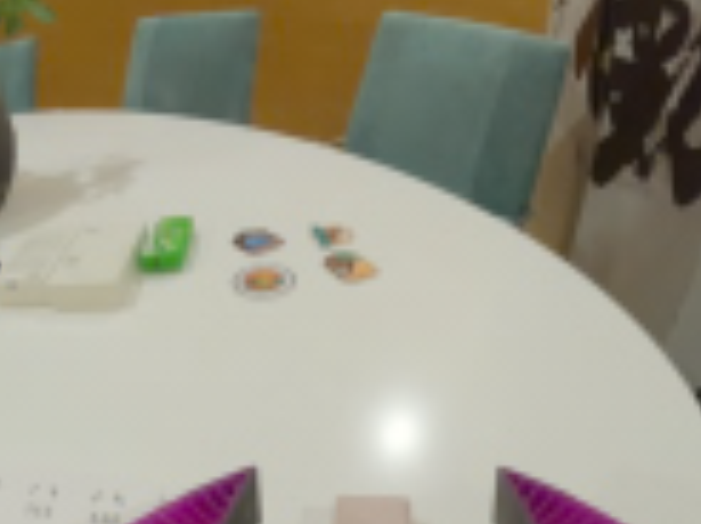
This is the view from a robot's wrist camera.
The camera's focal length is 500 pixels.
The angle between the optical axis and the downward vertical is 60 degrees.
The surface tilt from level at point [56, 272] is 3 degrees.
